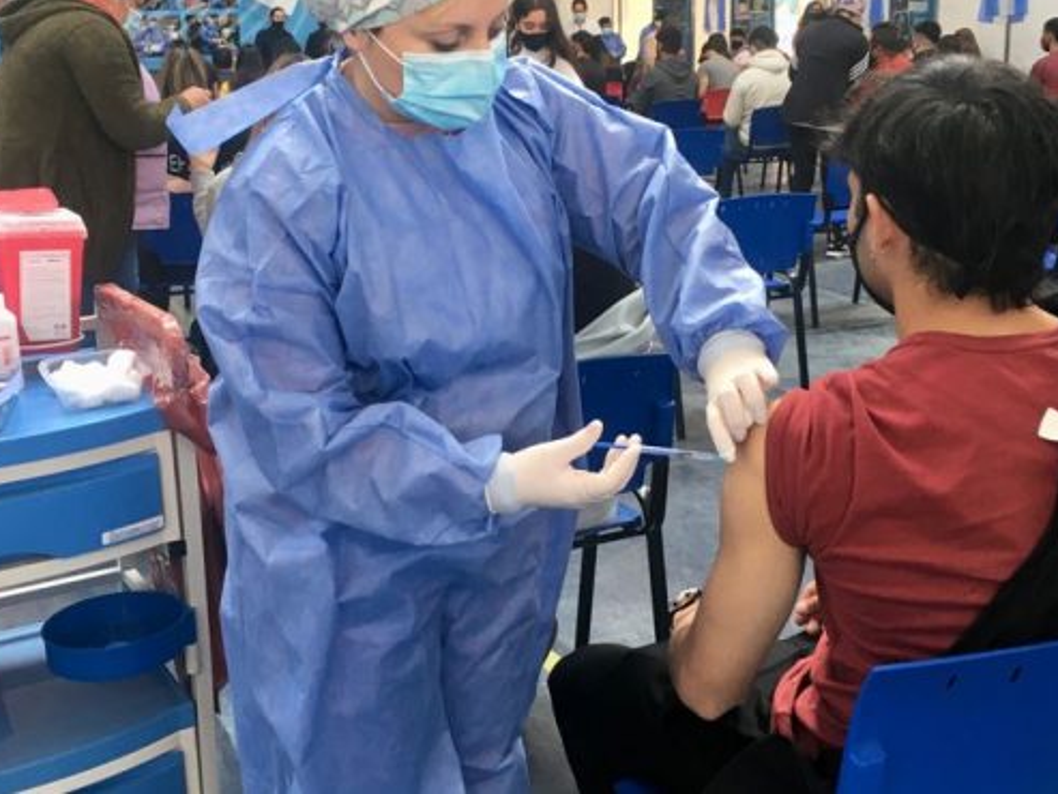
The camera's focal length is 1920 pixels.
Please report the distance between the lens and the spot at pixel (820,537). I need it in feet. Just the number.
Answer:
6.5
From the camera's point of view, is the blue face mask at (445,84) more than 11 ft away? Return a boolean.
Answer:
False
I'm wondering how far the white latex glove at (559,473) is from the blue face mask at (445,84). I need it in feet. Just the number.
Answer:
1.6
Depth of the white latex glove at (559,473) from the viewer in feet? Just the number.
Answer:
6.6
